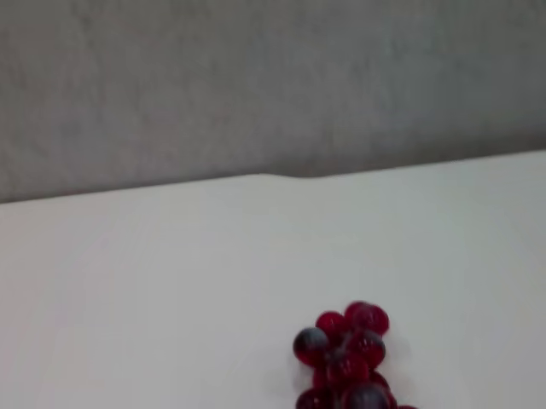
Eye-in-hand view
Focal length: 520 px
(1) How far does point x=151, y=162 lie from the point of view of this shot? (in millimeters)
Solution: 472 millimeters
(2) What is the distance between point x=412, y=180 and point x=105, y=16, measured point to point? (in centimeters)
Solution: 28.8 centimeters
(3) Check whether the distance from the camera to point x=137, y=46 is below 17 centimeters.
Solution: no
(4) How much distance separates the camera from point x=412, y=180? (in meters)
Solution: 0.463 meters
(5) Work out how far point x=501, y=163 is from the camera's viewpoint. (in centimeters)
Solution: 47.9 centimeters
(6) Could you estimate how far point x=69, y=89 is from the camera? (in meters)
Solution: 0.428 meters
